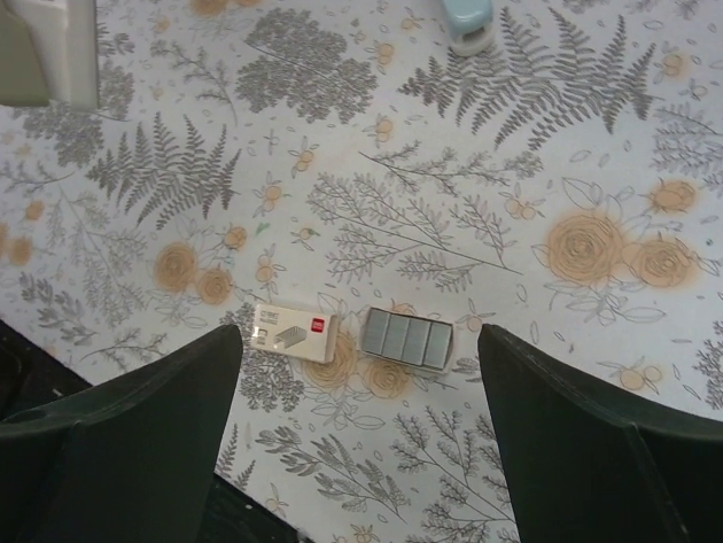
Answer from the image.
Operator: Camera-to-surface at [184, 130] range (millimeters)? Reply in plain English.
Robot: The range from the camera to the surface at [184, 130] is 373 millimeters.
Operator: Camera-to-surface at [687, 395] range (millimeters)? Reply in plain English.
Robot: The range from the camera to the surface at [687, 395] is 235 millimeters.
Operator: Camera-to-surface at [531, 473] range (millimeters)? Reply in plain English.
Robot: The range from the camera to the surface at [531, 473] is 102 millimeters.
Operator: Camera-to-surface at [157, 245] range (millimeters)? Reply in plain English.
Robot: The range from the camera to the surface at [157, 245] is 361 millimeters.
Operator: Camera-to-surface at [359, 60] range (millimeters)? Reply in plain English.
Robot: The range from the camera to the surface at [359, 60] is 333 millimeters.
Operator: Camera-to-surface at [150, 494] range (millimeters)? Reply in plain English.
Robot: The range from the camera to the surface at [150, 494] is 87 millimeters.
